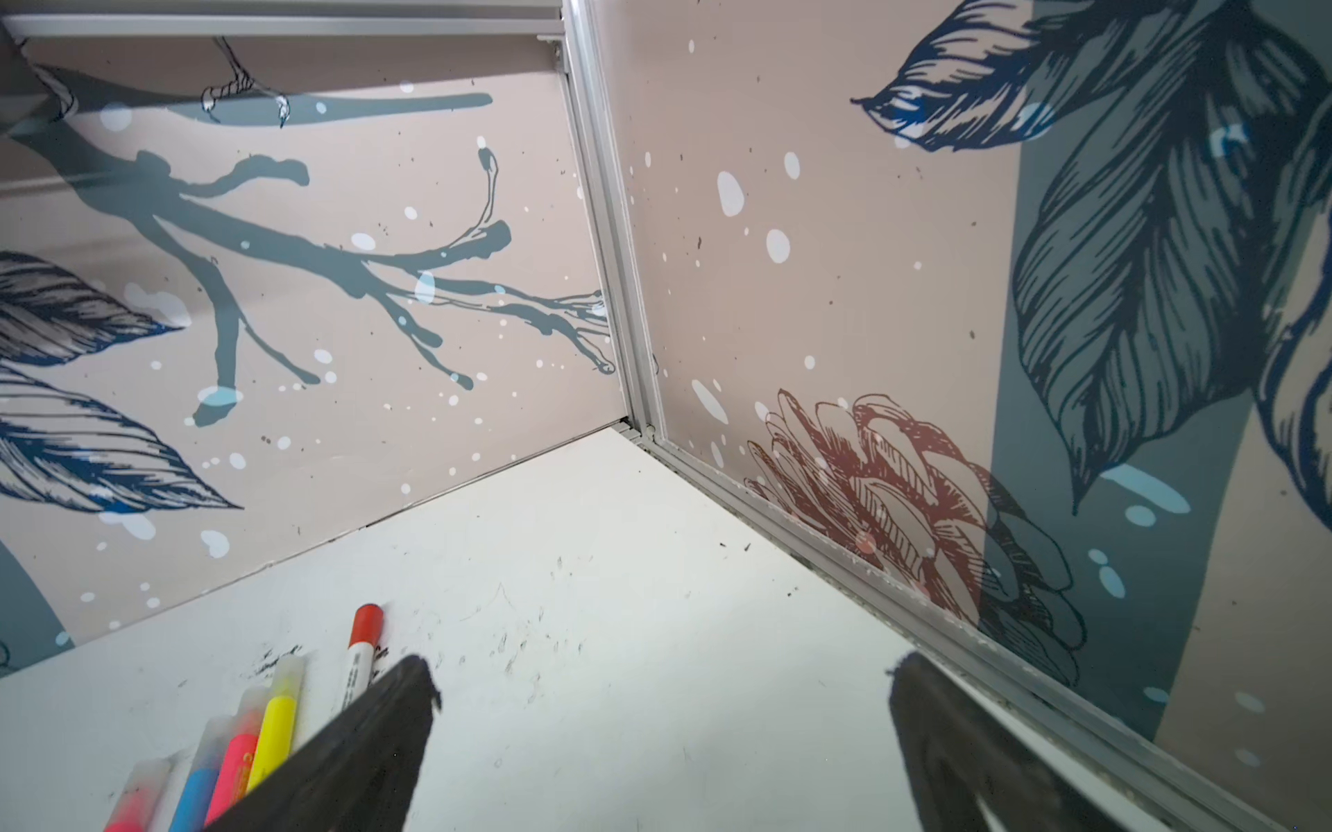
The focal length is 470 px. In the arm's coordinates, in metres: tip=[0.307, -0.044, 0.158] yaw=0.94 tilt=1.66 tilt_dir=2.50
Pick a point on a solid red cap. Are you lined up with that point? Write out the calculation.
Solid red cap: pixel (365, 622)
Going straight down, the gripper lands: below the image
Offset right in the image ≈ -0.231 m
Offset up in the image ≈ 0.191 m
Image right, in the arm's axes = (cos(yaw), sin(yaw)) = (cos(0.94), sin(0.94)) = (0.590, 0.808)
Image up, in the arm's axes = (-sin(yaw), cos(yaw)) = (-0.808, 0.590)
Move = offset right · image right + offset up · image up = -0.231 · (0.590, 0.808) + 0.191 · (-0.808, 0.590) = (-0.291, -0.074) m
Target = tip + move = (0.307, -0.044) + (-0.291, -0.074) = (0.016, -0.118) m
Length of the move = √((-0.291)² + (-0.074)²) = 0.300 m
Lined up (within 0.02 m)? 0.300 ≥ 0.02, so no
